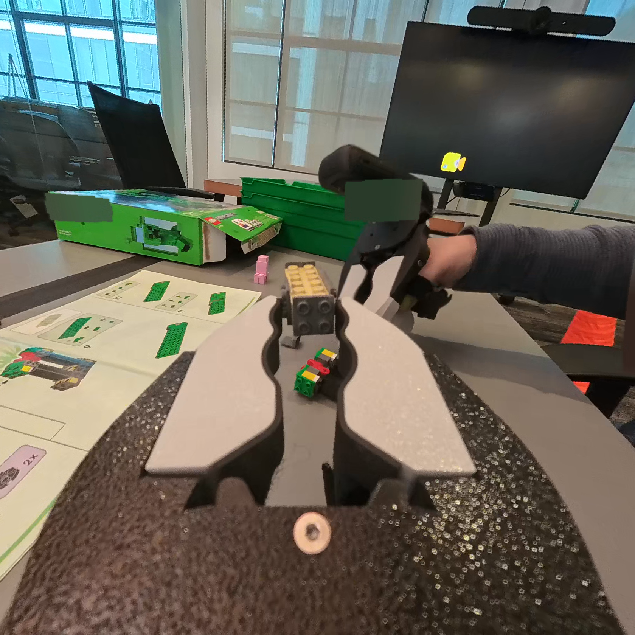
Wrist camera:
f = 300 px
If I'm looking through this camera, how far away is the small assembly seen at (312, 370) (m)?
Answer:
0.249 m
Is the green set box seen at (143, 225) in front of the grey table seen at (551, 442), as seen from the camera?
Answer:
no
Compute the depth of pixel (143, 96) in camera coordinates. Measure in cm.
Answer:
385.3 cm
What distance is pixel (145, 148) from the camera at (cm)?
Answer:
127.9 cm
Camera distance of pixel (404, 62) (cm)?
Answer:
236.8 cm
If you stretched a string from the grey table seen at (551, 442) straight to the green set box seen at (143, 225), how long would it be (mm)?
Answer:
563 mm
